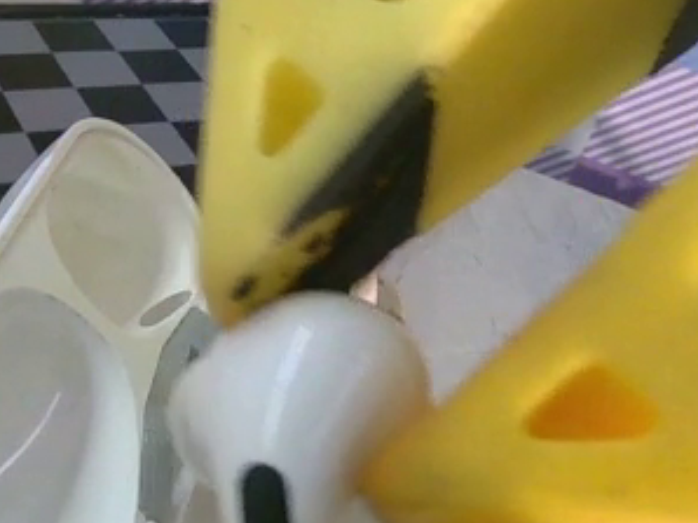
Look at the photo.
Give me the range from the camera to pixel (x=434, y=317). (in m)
0.49 m
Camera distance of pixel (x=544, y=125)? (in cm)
8 cm
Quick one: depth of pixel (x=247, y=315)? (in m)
0.06 m
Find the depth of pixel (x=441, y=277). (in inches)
21 in
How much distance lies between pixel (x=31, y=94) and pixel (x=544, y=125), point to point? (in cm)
44 cm
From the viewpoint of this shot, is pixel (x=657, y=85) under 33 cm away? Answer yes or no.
No
